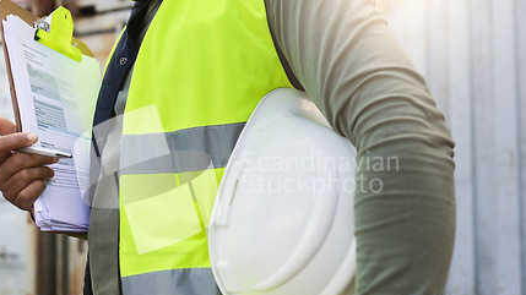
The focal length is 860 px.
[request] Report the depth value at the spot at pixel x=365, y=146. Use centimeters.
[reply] 89.4 cm.
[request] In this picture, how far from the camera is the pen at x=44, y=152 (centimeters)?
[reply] 113.6 cm.
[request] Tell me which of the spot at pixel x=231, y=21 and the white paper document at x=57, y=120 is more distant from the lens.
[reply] The white paper document at x=57, y=120.
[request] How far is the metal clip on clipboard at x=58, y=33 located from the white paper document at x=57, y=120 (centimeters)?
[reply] 13.9 cm.
